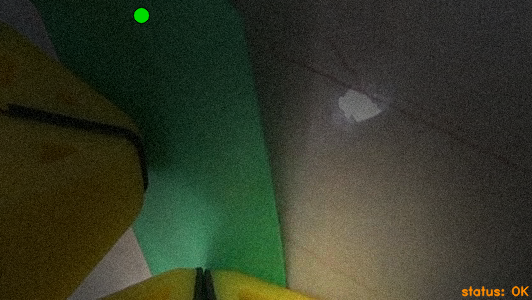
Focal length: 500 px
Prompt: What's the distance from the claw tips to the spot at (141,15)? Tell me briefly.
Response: 0.053 m away.

